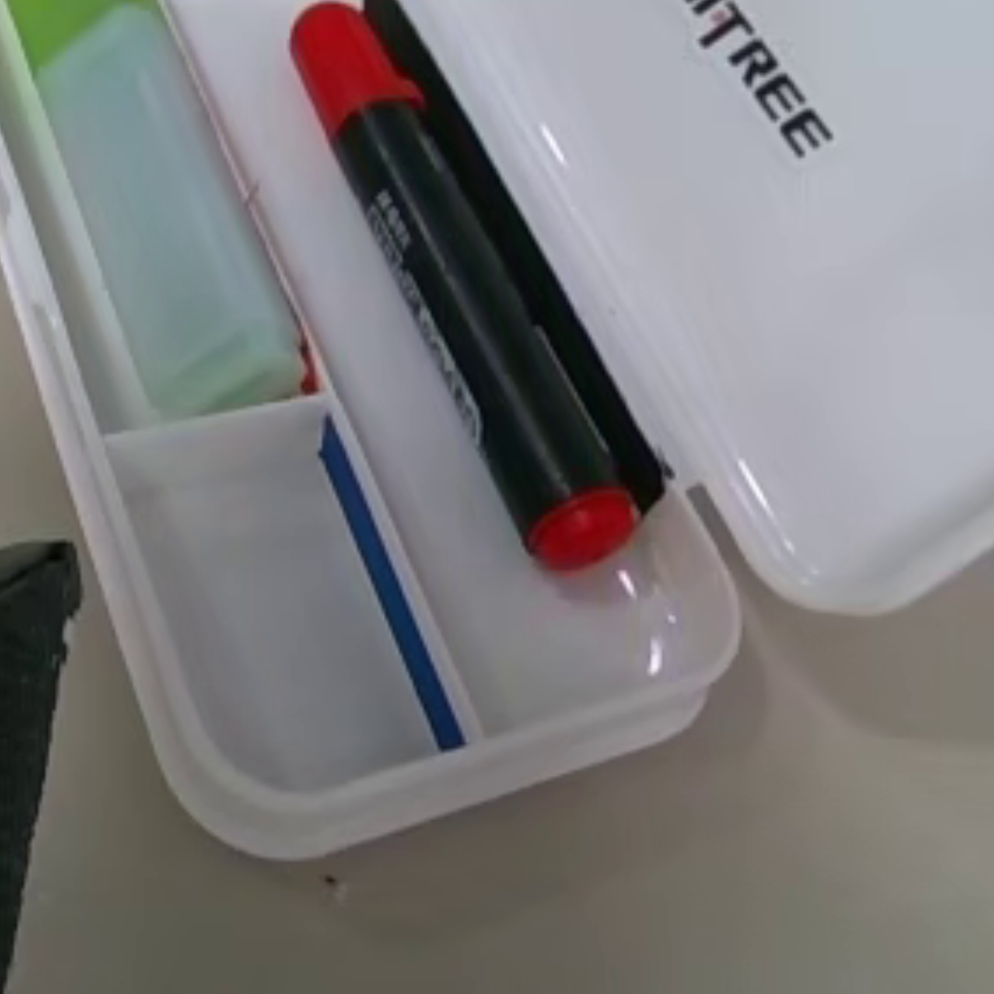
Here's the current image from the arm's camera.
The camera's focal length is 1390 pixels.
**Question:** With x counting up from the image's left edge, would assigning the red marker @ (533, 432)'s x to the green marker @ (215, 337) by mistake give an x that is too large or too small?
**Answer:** Too large.

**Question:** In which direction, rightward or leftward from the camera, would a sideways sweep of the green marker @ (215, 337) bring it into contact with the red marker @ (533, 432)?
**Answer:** Rightward.

